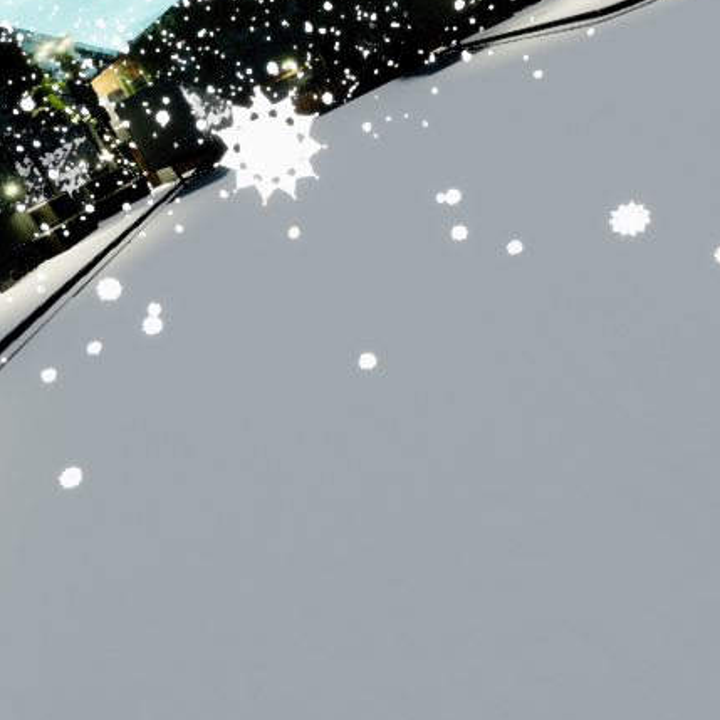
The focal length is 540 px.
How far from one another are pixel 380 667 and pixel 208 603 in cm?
102

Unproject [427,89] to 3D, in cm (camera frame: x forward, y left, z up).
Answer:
(1701, -222, 900)

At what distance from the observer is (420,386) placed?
11.6ft

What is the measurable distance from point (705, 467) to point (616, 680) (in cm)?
93

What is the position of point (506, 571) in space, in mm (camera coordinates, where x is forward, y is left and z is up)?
(2287, -574, -824)

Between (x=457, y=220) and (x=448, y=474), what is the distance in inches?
144

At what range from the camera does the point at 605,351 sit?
3081 millimetres

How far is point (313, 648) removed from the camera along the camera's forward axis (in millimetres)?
2365

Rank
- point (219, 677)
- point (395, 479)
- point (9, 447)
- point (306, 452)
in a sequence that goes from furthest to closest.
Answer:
1. point (9, 447)
2. point (306, 452)
3. point (395, 479)
4. point (219, 677)

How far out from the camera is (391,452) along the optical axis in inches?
123

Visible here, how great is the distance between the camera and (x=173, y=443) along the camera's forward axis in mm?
4275

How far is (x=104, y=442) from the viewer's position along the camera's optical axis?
4.83m

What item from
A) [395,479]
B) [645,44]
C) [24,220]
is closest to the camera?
[395,479]

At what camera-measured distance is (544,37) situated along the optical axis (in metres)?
15.5

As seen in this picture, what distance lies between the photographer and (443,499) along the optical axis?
271 cm

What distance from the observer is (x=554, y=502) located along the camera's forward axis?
2.44m

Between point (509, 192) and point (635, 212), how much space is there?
336 cm

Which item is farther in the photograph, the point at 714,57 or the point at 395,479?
the point at 714,57

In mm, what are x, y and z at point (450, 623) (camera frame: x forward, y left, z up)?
(2212, -340, -991)

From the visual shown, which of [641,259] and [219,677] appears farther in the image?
[641,259]

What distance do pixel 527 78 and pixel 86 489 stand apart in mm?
11431

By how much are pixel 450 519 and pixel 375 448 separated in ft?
2.38

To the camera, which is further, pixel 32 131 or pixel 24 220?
pixel 32 131
